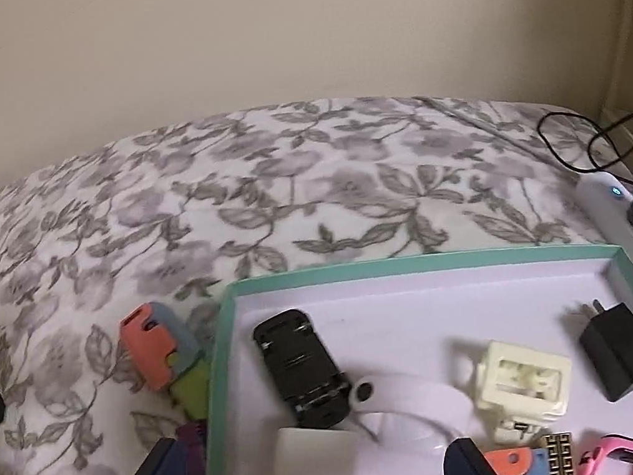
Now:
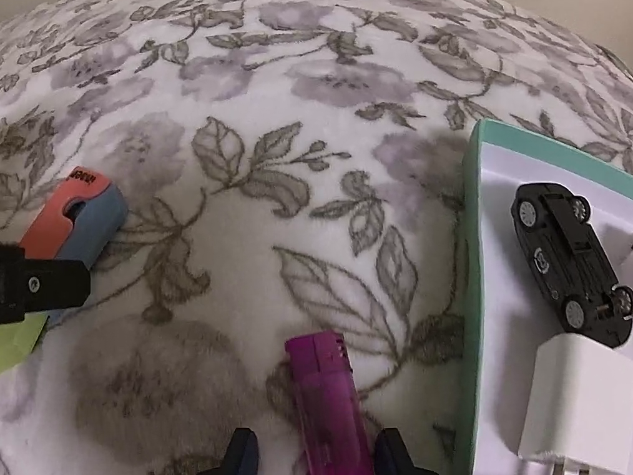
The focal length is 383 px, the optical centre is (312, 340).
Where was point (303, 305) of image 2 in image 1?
[146, 445]
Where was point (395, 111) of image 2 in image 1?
[199, 285]
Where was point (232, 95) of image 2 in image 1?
[103, 304]
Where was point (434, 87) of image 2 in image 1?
[232, 246]
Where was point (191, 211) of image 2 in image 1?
[90, 397]
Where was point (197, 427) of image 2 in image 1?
out of view
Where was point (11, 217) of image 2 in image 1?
out of view
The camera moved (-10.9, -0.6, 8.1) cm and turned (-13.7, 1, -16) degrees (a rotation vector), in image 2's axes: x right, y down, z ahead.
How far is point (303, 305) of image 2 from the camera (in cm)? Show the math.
Match in image 1: (146, 445)
Lens distortion: too large to triangulate
Estimated depth: about 13.9 cm
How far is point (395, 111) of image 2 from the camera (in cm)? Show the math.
Match in image 1: (199, 285)
Lens distortion: too large to triangulate
Estimated depth: about 17.4 cm
